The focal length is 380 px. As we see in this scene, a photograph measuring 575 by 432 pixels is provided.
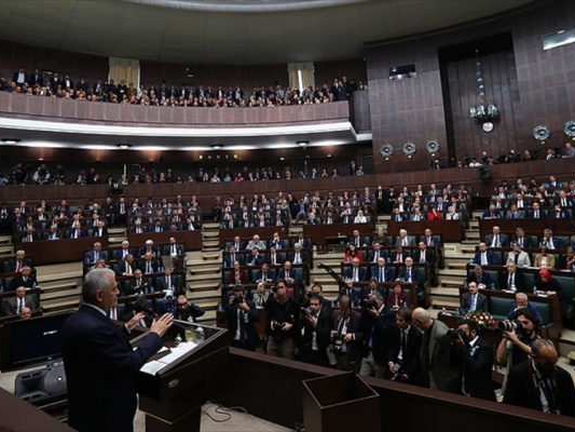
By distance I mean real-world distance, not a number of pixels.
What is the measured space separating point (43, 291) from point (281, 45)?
11.9m

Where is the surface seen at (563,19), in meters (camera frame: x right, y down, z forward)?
(8.72, -6.18, 11.44)

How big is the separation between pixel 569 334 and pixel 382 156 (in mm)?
10501

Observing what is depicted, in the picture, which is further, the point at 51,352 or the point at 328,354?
the point at 328,354

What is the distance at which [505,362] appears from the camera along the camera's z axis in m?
2.85

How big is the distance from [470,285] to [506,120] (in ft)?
36.5

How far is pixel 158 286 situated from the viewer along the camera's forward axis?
6696 mm

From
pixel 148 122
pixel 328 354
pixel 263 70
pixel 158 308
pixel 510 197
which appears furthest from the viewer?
pixel 263 70

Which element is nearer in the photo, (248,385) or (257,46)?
(248,385)

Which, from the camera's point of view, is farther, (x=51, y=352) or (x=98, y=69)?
(x=98, y=69)

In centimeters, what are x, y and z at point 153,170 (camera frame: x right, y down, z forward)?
(-519, -179, 1510)

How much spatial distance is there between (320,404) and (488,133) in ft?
46.3

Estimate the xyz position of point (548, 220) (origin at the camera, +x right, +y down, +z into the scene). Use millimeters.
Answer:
(5094, 95, 7087)

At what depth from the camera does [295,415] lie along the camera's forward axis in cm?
270

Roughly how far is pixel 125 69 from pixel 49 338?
49.5 ft

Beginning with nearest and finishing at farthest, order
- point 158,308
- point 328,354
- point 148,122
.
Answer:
point 328,354
point 158,308
point 148,122

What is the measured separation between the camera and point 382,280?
20.1 ft

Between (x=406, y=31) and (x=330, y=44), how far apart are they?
288 centimetres

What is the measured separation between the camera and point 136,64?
15.4 metres

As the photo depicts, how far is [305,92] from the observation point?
14.9 m

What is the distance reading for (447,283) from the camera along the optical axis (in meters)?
6.54

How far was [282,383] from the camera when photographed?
2759 mm

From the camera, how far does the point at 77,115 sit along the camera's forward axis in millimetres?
12072
